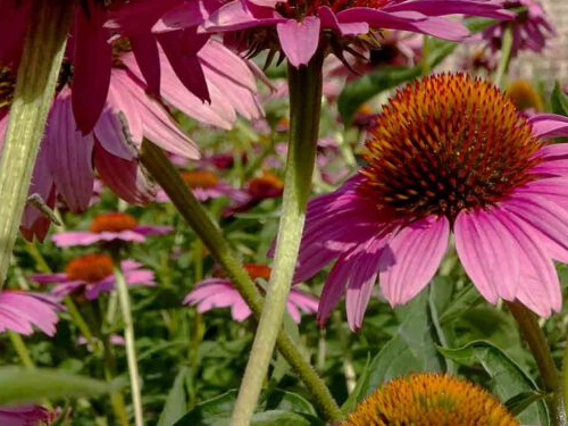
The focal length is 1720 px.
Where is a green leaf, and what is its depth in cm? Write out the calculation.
Pixel: (501, 376)
Edges: (440, 347), (548, 417)
Size in the image = √((548 − 440)² + (417 − 347)²) = 129 px
Actual size ≈ 3.1 cm
Depth = focal length × actual size ÷ size in the image = 1720 × 3.1 ÷ 129 = 41.3 cm
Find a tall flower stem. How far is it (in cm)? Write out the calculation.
Pixel: (289, 227)
Edges: (248, 425), (319, 50)
Size in the image = √((319 − 248)² + (425 − 50)²) = 382 px
Actual size ≈ 7.7 cm
Depth = focal length × actual size ÷ size in the image = 1720 × 7.7 ÷ 382 = 34.7 cm
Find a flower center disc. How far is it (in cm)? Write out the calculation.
Pixel: (445, 148)
Edges: (361, 175), (527, 123)
Size in the image = √((527 − 361)² + (175 − 123)²) = 174 px
Actual size ≈ 4.1 cm
Depth = focal length × actual size ÷ size in the image = 1720 × 4.1 ÷ 174 = 40.5 cm
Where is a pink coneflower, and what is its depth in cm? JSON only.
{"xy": [470, 199], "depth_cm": 39.2}
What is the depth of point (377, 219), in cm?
40.1
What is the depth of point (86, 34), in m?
0.354
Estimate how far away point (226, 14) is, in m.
0.334
